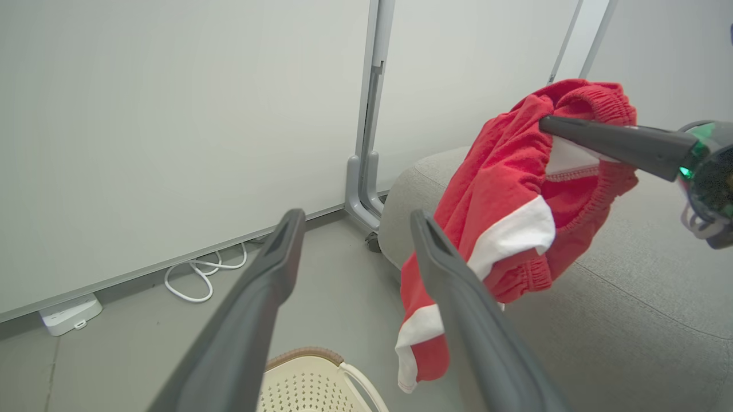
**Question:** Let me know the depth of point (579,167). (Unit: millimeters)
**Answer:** 182 millimeters

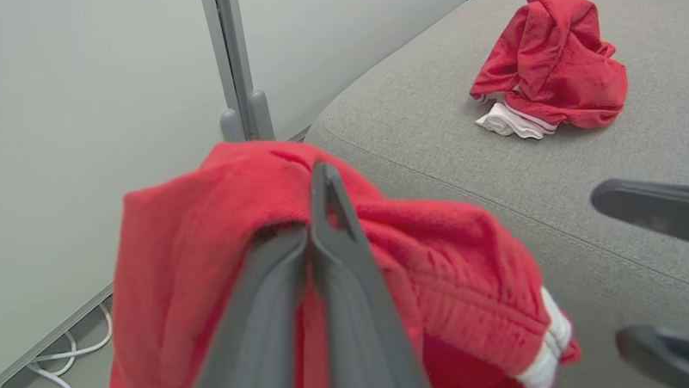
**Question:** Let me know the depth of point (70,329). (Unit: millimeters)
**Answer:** 710 millimeters

